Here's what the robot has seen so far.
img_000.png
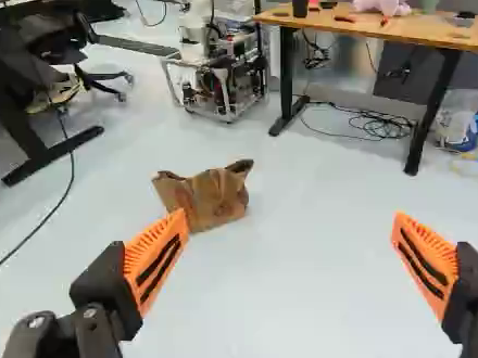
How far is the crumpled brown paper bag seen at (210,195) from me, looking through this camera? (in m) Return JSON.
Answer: {"answer_m": 1.139}
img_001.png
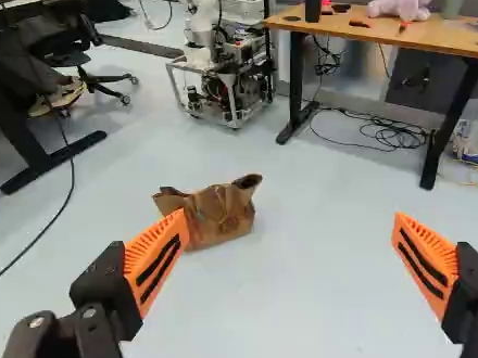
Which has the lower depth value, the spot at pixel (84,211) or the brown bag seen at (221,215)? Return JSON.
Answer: {"answer": "brown bag seen at (221,215)"}
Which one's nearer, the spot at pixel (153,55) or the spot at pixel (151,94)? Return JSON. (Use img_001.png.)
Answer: {"answer": "spot at pixel (151,94)"}
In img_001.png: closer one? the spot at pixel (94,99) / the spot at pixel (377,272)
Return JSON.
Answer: {"answer": "spot at pixel (377,272)"}
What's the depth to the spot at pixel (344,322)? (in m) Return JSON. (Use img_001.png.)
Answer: {"answer_m": 0.870}
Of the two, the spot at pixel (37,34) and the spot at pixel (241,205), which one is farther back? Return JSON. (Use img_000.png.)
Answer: {"answer": "spot at pixel (37,34)"}
